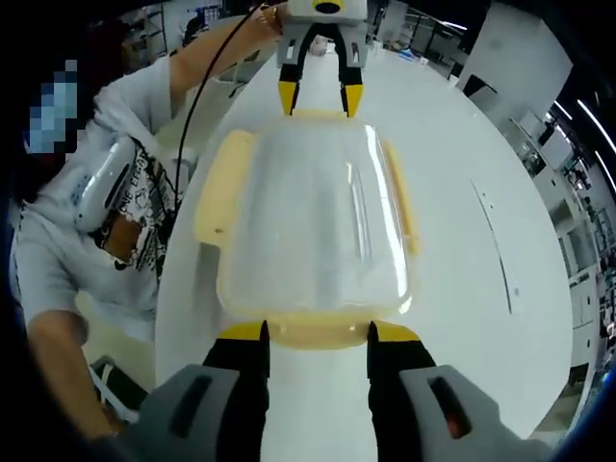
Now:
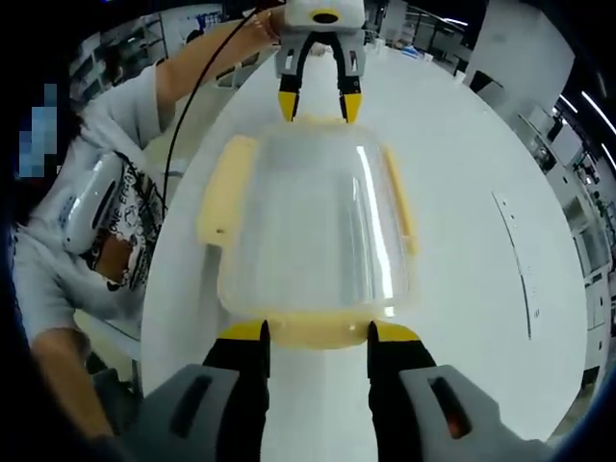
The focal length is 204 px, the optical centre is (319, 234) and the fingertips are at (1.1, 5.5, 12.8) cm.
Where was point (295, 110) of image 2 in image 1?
[295, 101]
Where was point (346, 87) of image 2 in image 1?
[347, 78]
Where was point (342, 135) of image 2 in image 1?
[342, 128]
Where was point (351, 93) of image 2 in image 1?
[353, 84]
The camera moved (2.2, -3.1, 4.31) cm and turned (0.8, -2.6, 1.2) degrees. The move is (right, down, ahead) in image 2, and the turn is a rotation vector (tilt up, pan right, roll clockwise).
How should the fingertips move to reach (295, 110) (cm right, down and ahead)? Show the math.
Match in image 1: (295, 101)
Lens distortion: too large to triangulate
Depth by eye ≈ 20.2 cm
Right of the camera ≈ -2.7 cm
Down from the camera ≈ -14.3 cm
From the fingertips = (right, down, depth) - fingertips = (-2.7, -14.3, 20.2) - (1.1, 5.5, 12.8) = (-3.8, -19.8, 7.4) cm
Between the fingers? no
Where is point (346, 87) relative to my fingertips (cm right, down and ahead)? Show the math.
Match in image 1: (347, 78)
Lens distortion: too large to triangulate
Depth by eye ≈ 18.1 cm
Right of the camera ≈ 2.9 cm
Down from the camera ≈ -16.3 cm
From the fingertips = (right, down, depth) - fingertips = (2.9, -16.3, 18.1) - (1.1, 5.5, 12.8) = (1.8, -21.8, 5.3) cm
Between the fingers? no
